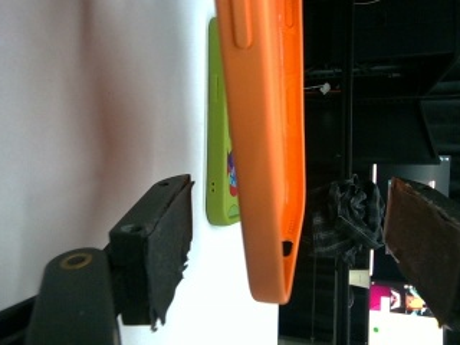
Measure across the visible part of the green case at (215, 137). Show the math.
Real size ≈ 12.8 cm
Edges: (208, 41), (223, 224)
Apparent size = √((223 - 208)² + (224 - 41)²) = 184 px
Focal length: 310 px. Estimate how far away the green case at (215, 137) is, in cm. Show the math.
Depth = focal length × real size / apparent size = 310 × 12.8 / 184 = 21.6 cm
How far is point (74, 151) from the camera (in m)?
0.11
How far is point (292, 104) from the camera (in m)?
0.15
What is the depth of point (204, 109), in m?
0.21
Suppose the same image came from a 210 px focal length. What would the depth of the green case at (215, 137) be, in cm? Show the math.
Depth = focal length × real size / apparent size = 210 × 12.8 / 184 = 14.6 cm
